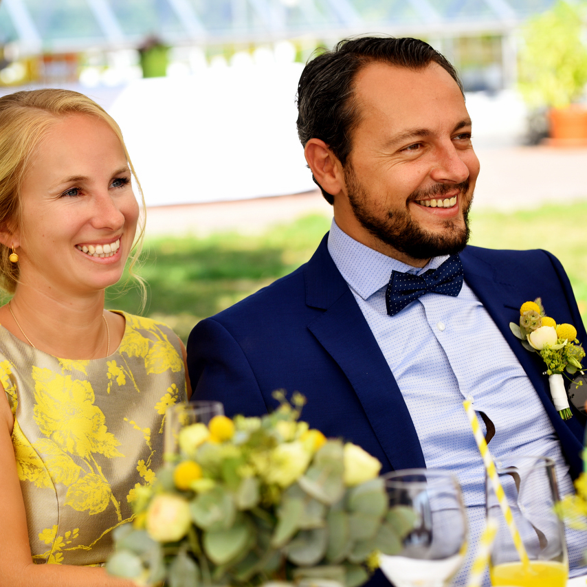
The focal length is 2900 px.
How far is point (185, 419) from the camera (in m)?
2.72
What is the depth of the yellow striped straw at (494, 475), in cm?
276.5
